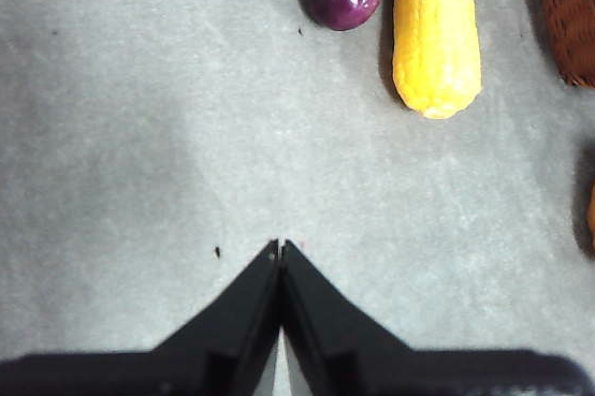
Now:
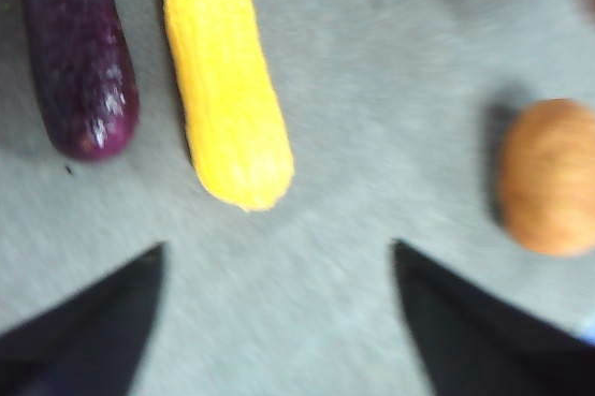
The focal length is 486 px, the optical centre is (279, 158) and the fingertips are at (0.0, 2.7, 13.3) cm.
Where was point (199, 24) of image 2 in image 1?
out of view
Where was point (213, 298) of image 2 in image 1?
[371, 189]
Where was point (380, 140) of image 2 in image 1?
[510, 132]
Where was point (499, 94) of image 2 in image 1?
[591, 143]
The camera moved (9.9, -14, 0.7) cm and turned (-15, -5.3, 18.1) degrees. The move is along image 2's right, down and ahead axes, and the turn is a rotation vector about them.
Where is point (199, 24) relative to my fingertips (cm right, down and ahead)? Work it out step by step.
Same point in image 1: out of view, so can't triangulate
Depth ≈ 22.3 cm
Right of the camera = (x − centre x) × depth ÷ focal length = (199 − 279) × 22.3 ÷ 486 = -3.7 cm
Down from the camera = (y − centre y) × depth ÷ focal length = (24 − 158) × 22.3 ÷ 486 = -6.1 cm
From the fingertips = (right, down, depth) − fingertips = (-3.7, -6.1, 22.3) − (0.0, 2.7, 13.3) = (-3.7, -8.8, 9.0) cm
If I closed now, would that point be between the fingertips? no
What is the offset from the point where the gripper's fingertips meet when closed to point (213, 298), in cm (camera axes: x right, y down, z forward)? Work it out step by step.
Same point in image 1: (371, 189)
Lens distortion: small
With the camera's turn undone = (371, 189) rotated by (15, 5.3, -18.1) degrees = (406, 22)
Parallax in y = 22 − 298 = -276 px
Pixels from centre = 22 − 158 = -136 px
Depth = (focal length × move down − pixels from centre × move ahead) ÷ parallax = (486 × (-14) − (-136) × 0.7) ÷ (-276) = (-6804 − (-95.2)) ÷ (-276) = -6708.8 ÷ (-276) = 24.3 cm
Right of the camera = (x − centre x) × depth ÷ focal length = (213 − 279) × 24.3 ÷ 486 = -3.3 cm
Down from the camera = (y − centre y) × depth ÷ focal length = (298 − 158) × 24.3 ÷ 486 = 7.0 cm
From the fingertips = (right, down, depth) − fingertips = (-3.3, 7.0, 24.3) − (0.0, 2.7, 13.3) = (-3.3, 4.3, 11.0) cm
If I closed now, would that point be between the fingertips? no
